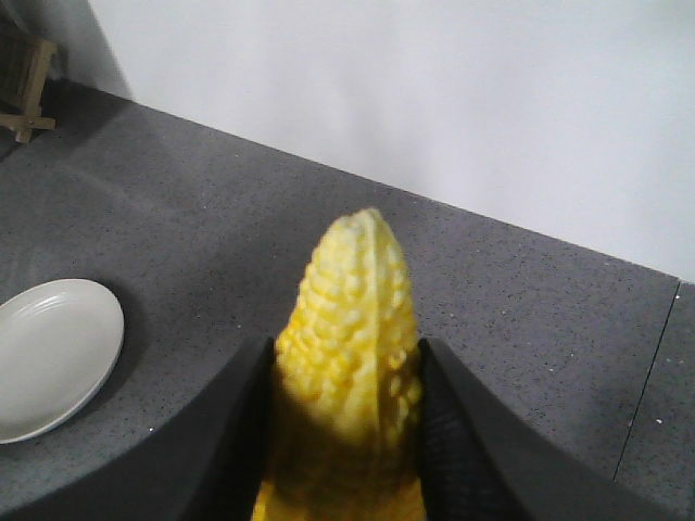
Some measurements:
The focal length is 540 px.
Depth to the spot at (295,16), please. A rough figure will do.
58 centimetres
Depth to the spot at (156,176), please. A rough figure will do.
80 centimetres
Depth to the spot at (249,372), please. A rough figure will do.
10 centimetres
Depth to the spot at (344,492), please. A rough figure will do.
10 centimetres
